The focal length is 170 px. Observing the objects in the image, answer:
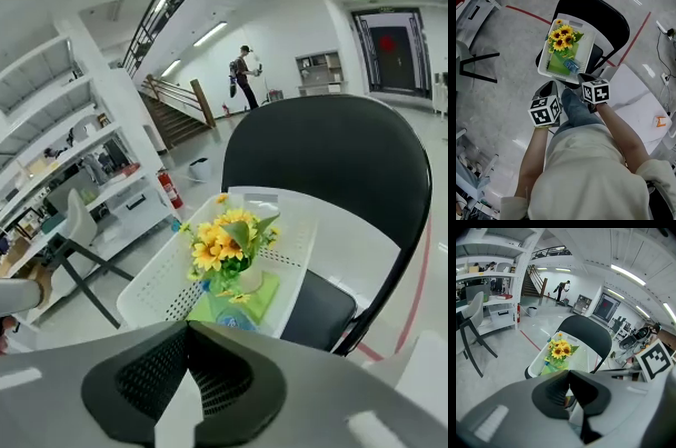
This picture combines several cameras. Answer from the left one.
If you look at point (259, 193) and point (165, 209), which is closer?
point (259, 193)

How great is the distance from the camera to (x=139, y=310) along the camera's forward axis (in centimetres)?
26.8

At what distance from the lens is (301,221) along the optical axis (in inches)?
13.41

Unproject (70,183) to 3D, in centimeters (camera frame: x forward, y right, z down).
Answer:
(89.1, -108.1, -31.9)

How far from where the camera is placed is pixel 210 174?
2.13m

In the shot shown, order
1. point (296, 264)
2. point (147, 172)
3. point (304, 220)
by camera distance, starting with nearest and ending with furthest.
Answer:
point (304, 220)
point (296, 264)
point (147, 172)

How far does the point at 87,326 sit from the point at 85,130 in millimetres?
1536

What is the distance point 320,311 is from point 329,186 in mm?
271

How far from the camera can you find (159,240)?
1.43 metres

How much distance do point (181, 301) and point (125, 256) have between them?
4.346 feet

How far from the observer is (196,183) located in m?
2.18

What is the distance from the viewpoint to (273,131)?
0.33 metres

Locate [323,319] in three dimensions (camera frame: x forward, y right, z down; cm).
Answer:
(32.8, 23.3, 20.5)

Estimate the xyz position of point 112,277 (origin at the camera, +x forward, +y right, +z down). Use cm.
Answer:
(122.4, -98.0, 47.0)

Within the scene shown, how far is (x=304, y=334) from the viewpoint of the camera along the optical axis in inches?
12.37

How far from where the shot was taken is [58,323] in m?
0.92

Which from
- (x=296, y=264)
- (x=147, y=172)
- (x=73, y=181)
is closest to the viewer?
(x=296, y=264)

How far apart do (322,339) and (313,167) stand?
1.127 ft

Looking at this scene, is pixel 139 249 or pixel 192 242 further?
pixel 139 249

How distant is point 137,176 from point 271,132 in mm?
1178

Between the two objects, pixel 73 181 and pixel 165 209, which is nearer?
pixel 73 181

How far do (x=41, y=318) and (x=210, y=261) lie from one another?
2.19m

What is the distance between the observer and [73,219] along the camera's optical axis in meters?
0.78
